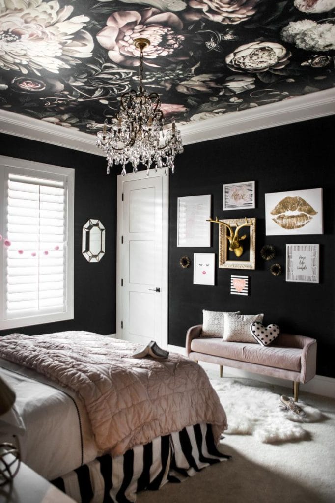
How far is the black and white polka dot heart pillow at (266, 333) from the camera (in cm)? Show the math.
Edge pixels: (250, 332), (279, 332)
True size ~ 31.1 cm
Size in the image = 279 - 250 = 29 px
Focal length ~ 390 px
Depth = focal length * true size / size in the image = 390 * 31.1 / 29 = 418.2 cm
